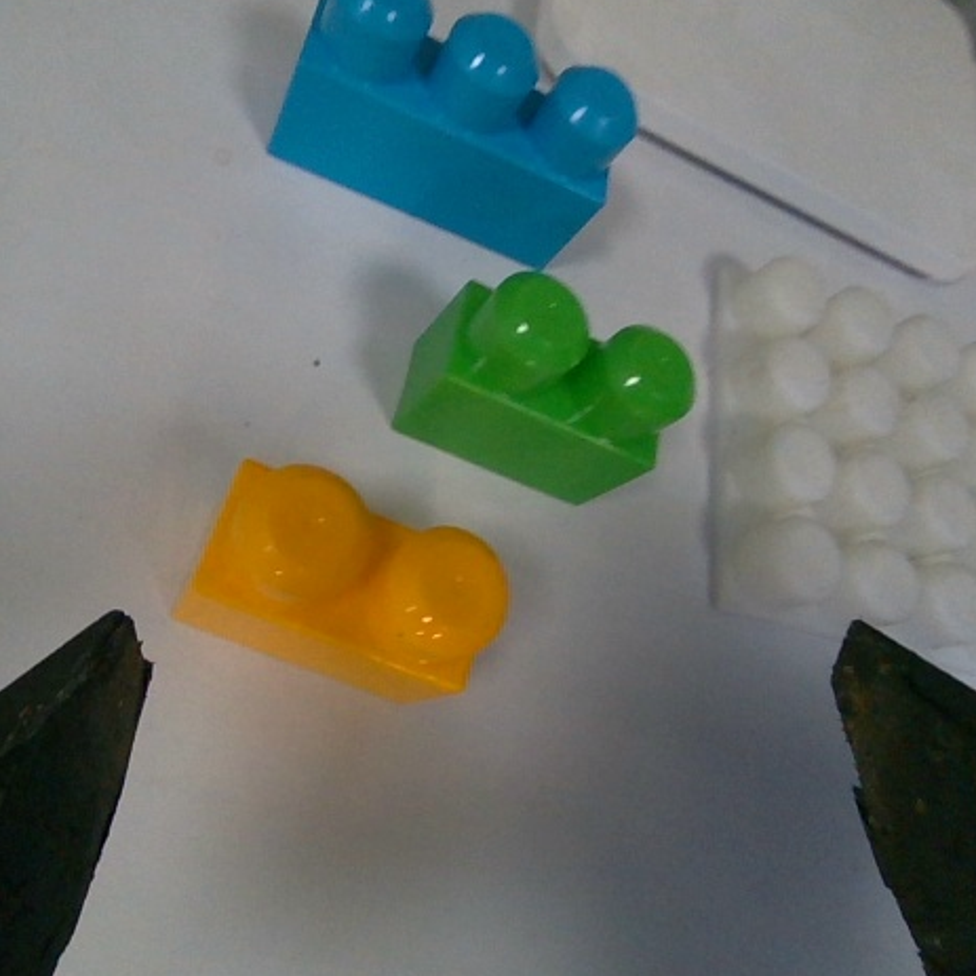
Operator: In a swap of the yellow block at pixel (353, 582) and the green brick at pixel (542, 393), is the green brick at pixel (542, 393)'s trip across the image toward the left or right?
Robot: Left
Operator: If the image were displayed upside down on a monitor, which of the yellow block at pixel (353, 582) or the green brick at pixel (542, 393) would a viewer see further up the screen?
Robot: The yellow block
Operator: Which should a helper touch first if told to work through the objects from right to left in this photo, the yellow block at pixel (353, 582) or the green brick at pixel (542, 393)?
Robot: The green brick
